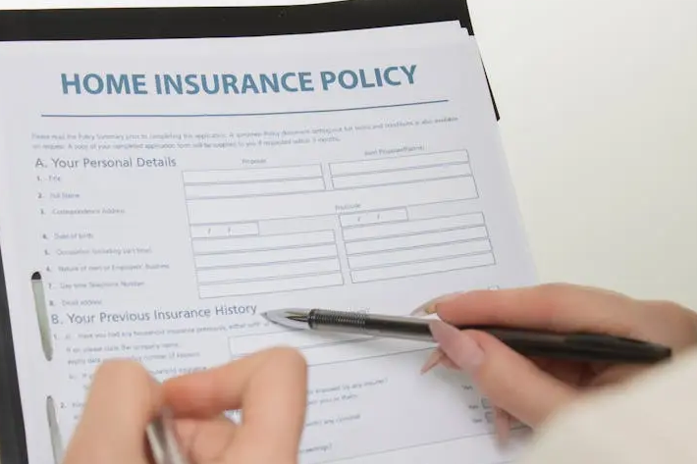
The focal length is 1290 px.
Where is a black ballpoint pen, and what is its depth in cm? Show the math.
Position in the image: (506, 335)
Edges: (264, 312), (670, 353)
Size in pixels = √((670 − 264)² + (353 − 312)²) = 408 px
True size ≈ 14.0 cm
Depth = focal length × true size ÷ size in pixels = 1290 × 14.0 ÷ 408 = 44.3 cm
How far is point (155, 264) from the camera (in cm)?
45.4
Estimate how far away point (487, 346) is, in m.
0.440
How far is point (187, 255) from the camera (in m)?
0.458
